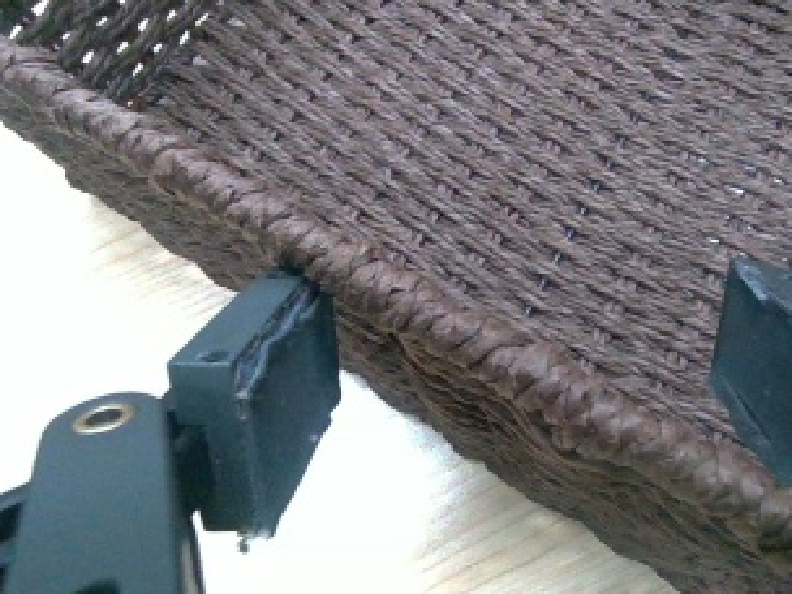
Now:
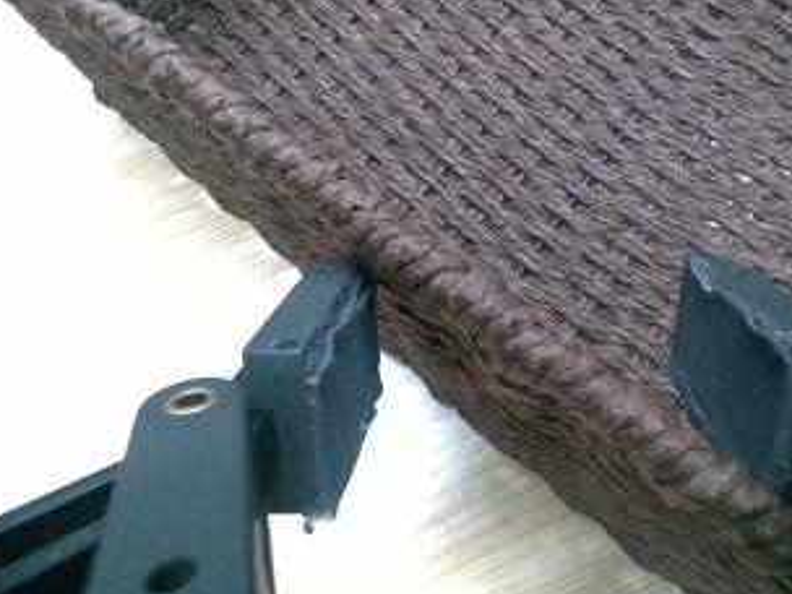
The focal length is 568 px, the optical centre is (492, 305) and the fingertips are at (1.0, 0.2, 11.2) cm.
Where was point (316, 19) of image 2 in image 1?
[289, 80]
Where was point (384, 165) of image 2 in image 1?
[376, 219]
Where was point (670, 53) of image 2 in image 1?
[646, 76]
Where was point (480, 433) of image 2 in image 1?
[477, 461]
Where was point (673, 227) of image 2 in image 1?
[675, 249]
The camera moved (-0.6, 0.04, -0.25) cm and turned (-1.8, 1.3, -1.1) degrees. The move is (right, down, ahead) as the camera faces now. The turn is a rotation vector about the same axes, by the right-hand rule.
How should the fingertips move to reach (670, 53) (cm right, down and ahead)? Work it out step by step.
Match in image 1: (646, 76)
Lens distortion: too large to triangulate
Depth: about 22.6 cm
Right of the camera = (x - centre x) * depth / focal length = (670 - 492) * 22.6 / 568 = 7.1 cm
Down from the camera = (y - centre y) * depth / focal length = (53 - 305) * 22.6 / 568 = -10.0 cm
From the fingertips = (right, down, depth) - fingertips = (7.1, -10.0, 22.6) - (1.0, 0.2, 11.2) = (6.1, -10.2, 11.4) cm
If I closed now, would that point be between the fingertips? no
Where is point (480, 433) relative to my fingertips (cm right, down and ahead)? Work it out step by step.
Match in image 1: (477, 461)
Lens distortion: small
With the camera's turn undone = (477, 461) rotated by (1.8, -1.3, 1.1) degrees = (461, 442)
Parallax in x = 461 - 480 = -19 px
Pixels from centre = 461 - 492 = -31 px
Depth = (focal length * move right - pixels from centre * move ahead) / parallax = (568 * (-0.6) - (-31) * (-0.25)) / (-19) = (-340.8 - 7.75) / (-19) = -348.55 / (-19) = 18.3 cm
Right of the camera = (x - centre x) * depth / focal length = (480 - 492) * 18.3 / 568 = -0.4 cm
Down from the camera = (y - centre y) * depth / focal length = (433 - 305) * 18.3 / 568 = 4.1 cm
From the fingertips = (right, down, depth) - fingertips = (-0.4, 4.1, 18.3) - (1.0, 0.2, 11.2) = (-1.4, 3.9, 7.1) cm
If I closed now, would that point be between the fingertips? no
